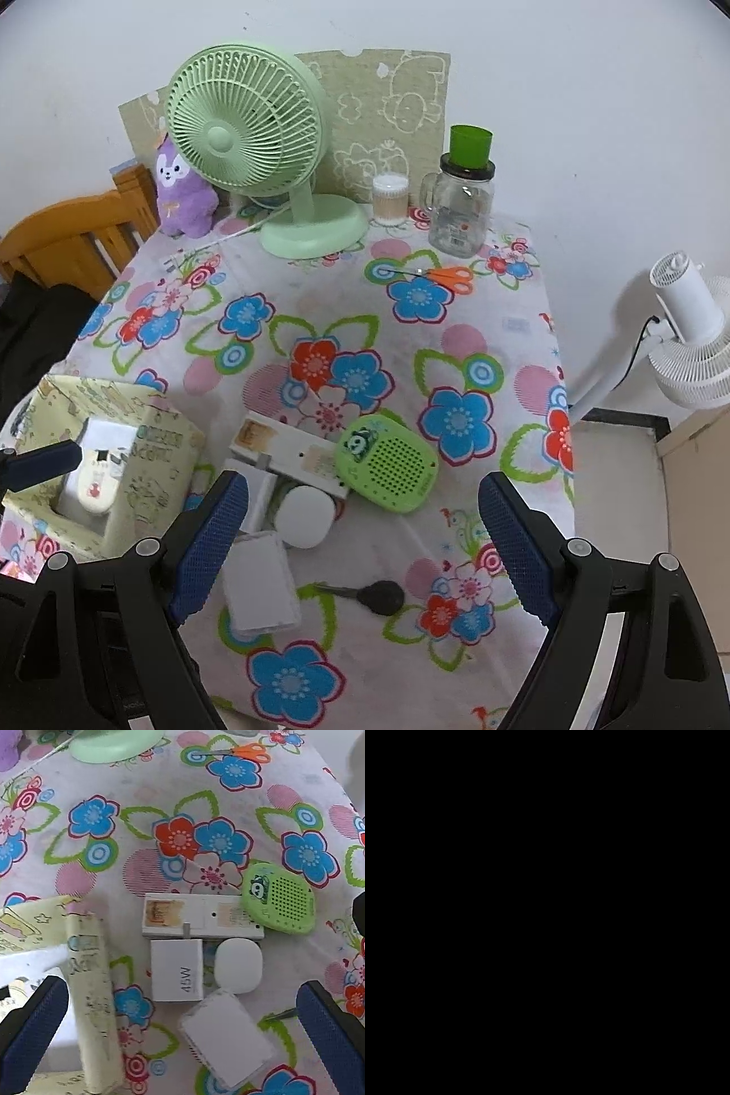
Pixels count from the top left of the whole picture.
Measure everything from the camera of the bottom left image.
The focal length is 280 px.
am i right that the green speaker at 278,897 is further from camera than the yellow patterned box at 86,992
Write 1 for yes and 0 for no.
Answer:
1
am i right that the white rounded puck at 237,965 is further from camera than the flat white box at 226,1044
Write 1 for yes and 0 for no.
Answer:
1
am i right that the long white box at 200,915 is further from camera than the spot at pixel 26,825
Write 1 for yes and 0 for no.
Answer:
0
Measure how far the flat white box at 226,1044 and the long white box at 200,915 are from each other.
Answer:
Around 0.126 m
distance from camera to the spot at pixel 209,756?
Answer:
Around 0.402 m
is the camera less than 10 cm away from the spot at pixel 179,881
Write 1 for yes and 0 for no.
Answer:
0
